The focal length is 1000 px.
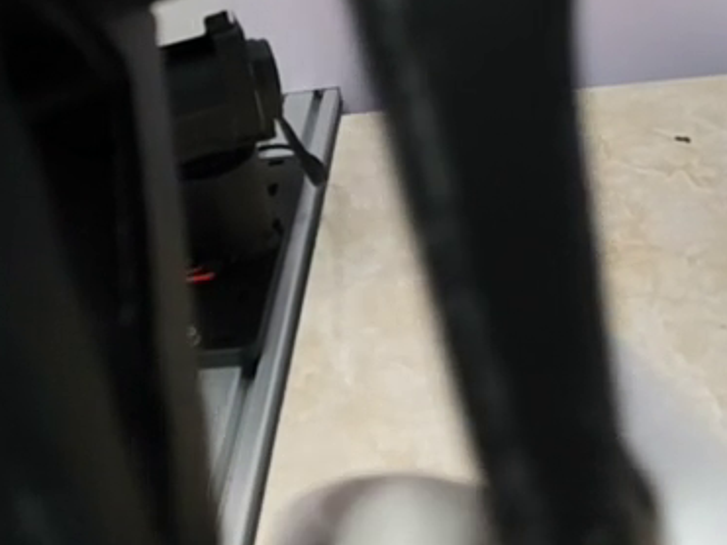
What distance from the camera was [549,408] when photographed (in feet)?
0.160

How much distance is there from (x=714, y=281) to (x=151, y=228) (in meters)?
0.445

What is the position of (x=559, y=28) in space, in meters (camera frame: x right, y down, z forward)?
(0.009, -0.012, 0.046)

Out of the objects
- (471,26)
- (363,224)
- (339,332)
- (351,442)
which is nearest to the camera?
(471,26)

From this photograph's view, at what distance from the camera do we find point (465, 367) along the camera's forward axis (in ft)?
0.159

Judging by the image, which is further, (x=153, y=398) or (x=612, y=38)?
(x=612, y=38)

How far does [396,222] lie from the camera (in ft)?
1.896

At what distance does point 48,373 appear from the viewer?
0.053 m

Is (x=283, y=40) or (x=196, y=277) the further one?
(x=283, y=40)

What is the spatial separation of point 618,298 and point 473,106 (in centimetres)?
45.6

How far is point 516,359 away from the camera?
48 mm

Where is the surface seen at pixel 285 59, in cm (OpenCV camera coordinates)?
(-5.9, -16.0, 74.2)

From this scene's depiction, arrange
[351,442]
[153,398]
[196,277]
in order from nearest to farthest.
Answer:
1. [153,398]
2. [351,442]
3. [196,277]

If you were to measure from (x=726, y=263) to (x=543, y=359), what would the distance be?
0.478 metres

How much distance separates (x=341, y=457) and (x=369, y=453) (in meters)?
0.012

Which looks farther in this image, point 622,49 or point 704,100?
point 622,49

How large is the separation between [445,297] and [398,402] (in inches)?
16.04

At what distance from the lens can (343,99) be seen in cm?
75.5

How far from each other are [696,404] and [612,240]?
0.134m

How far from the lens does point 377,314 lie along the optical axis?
0.507 m

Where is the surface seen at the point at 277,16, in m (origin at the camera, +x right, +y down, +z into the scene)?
(-0.064, -0.189, 0.724)

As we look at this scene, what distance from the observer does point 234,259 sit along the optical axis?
21.60 inches

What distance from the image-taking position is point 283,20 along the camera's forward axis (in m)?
0.724
